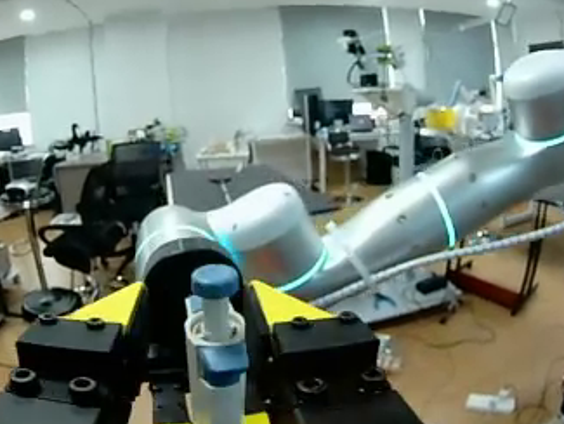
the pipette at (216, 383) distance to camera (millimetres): 135
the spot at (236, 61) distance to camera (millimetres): 4593
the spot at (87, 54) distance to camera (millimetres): 4122
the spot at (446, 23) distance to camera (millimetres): 5119
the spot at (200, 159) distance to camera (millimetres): 3224
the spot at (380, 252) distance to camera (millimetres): 415
